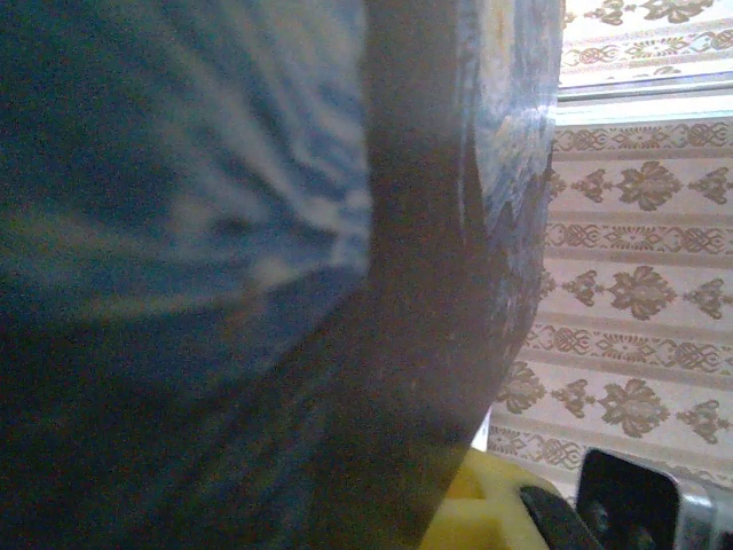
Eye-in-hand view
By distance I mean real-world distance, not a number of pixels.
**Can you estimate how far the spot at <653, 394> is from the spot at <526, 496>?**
about 56 cm

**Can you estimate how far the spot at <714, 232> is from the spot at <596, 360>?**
about 21 cm

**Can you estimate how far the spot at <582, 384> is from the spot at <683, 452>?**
about 12 cm

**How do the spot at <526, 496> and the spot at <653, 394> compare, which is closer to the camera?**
the spot at <526, 496>

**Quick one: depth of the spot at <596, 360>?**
about 56 cm

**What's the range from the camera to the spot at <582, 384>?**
about 56 cm

